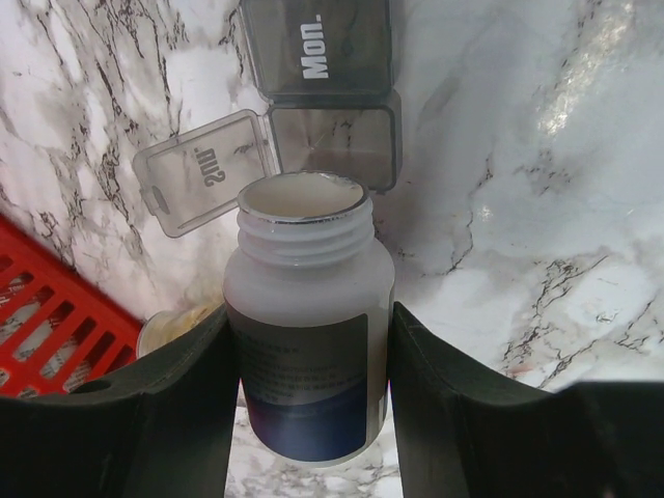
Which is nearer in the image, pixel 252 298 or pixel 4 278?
pixel 252 298

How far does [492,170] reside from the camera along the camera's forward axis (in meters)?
0.132

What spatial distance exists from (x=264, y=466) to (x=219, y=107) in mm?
377

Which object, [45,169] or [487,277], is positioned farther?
[45,169]

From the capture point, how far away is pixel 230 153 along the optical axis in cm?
11.9

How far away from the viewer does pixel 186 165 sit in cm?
11.1

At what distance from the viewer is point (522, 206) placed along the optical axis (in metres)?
0.137

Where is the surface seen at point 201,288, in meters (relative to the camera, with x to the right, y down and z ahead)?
(-0.075, 0.020, 0.230)

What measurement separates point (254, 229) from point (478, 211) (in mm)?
84

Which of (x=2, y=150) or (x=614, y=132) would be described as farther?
(x=2, y=150)

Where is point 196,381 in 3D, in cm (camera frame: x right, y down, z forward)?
(-3.2, 3.0, 9.4)

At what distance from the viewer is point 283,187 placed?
113 mm

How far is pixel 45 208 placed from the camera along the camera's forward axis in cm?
22.4

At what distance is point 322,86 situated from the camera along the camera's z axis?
107 millimetres

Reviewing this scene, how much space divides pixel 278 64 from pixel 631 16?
0.087 meters

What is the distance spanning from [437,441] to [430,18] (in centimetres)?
10.5

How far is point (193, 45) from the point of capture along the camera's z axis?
0.135 meters
